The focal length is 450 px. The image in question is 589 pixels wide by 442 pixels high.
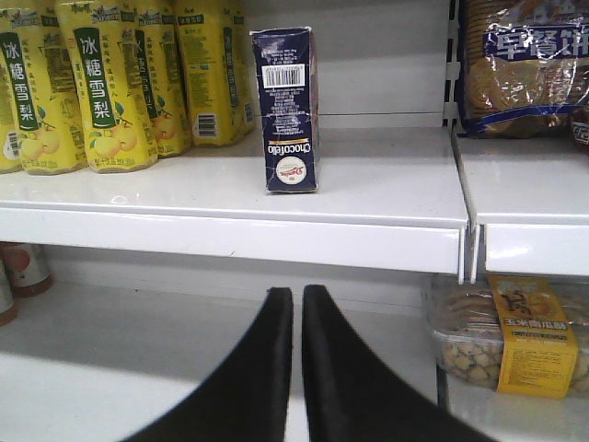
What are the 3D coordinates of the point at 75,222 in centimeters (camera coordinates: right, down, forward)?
(-17.8, 1.3, 37.1)

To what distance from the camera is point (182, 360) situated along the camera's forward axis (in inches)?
25.95

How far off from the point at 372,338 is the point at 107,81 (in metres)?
0.49

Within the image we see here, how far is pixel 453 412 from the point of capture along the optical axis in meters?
0.53

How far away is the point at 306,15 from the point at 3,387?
0.65 m

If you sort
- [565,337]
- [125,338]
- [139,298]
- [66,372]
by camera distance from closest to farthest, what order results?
[565,337], [66,372], [125,338], [139,298]

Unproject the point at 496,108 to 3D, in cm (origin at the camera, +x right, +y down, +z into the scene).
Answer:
(21.3, -10.4, 48.2)

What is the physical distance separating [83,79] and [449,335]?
47.8cm

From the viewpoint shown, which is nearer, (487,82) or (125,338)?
(487,82)

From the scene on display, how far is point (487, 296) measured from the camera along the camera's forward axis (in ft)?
1.92

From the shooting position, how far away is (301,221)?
32.3cm

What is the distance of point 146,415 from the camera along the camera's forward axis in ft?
1.85

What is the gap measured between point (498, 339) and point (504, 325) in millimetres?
21

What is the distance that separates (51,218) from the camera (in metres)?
0.38

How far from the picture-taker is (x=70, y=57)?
435 mm

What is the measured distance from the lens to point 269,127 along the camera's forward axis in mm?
343

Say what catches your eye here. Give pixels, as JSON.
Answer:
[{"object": "shelf", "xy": [229, 199]}]

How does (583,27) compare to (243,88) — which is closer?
(583,27)
